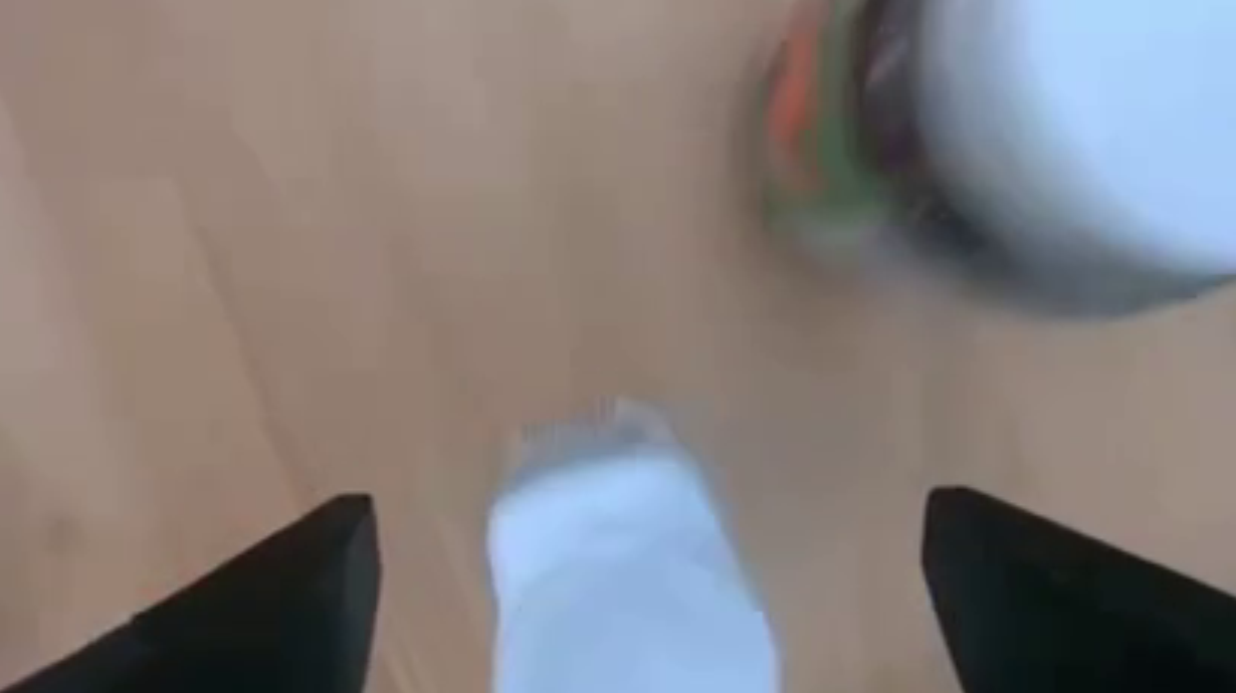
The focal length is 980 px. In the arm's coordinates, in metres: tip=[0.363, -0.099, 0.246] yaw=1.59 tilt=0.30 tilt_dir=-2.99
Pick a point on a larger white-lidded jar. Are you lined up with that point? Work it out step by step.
Larger white-lidded jar: at (1174, 49)
Where the gripper would land: (654, 489)
Gap right in the image: about 0.046 m
Gap up in the image: about 0.051 m
Image right, in the arm's axes = (cos(yaw), sin(yaw)) = (cos(1.59), sin(1.59)) = (-0.019, 1.000)
Image up, in the arm's axes = (-sin(yaw), cos(yaw)) = (-1.000, -0.019)
Move = gap right * image right + gap up * image up = 0.046 * (-0.019, 1.000) + 0.051 * (-1.000, -0.019) = (-0.052, 0.045) m
Goal = tip + move = (0.363, -0.099) + (-0.052, 0.045) = (0.311, -0.054) m
Length of the move = sqrt((-0.052)^2 + 0.045^2) = 0.069 m
Lined up (within 0.02 m)? 0.069 >= 0.02, so no
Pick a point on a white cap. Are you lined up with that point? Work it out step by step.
White cap: at (631, 631)
Where the gripper would land: (654, 489)
Gap right in the image: about -0.003 m
Gap up in the image: about -0.019 m
Image right, in the arm's axes = (cos(yaw), sin(yaw)) = (cos(1.59), sin(1.59)) = (-0.019, 1.000)
Image up, in the arm's axes = (-sin(yaw), cos(yaw)) = (-1.000, -0.019)
Move = gap right * image right + gap up * image up = -0.003 * (-0.019, 1.000) + (-0.019) * (-1.000, -0.019) = (0.019, -0.003) m
Goal = tip + move = (0.363, -0.099) + (0.019, -0.003) = (0.382, -0.102) m
Length of the move = sqrt(0.019^2 + (-0.003)^2) = 0.019 m
Lined up (within 0.02 m)? 0.019 < 0.02, so yes
